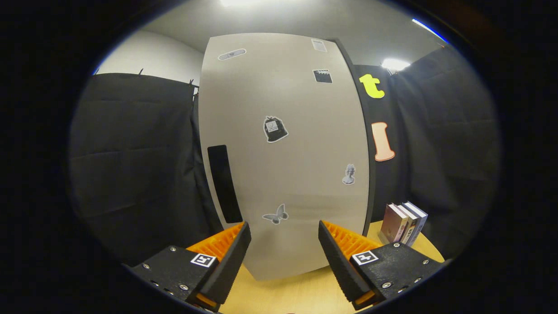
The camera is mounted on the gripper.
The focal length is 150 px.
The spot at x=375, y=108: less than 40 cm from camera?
no
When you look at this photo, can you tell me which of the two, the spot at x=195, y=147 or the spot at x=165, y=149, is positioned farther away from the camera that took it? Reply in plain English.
As for the spot at x=195, y=147 and the spot at x=165, y=149, the farther away is the spot at x=195, y=147.
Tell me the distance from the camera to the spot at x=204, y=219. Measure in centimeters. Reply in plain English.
Looking through the camera, the spot at x=204, y=219 is about 91.8 cm away.
